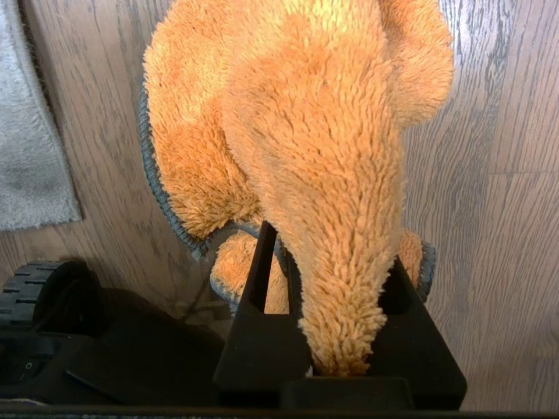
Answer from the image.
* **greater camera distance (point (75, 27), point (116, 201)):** Point (116, 201).
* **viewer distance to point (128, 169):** 47 centimetres.
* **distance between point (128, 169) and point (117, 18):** 17 centimetres.
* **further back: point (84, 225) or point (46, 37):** Point (84, 225).
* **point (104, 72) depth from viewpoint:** 43 centimetres.
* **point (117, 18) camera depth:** 40 centimetres.
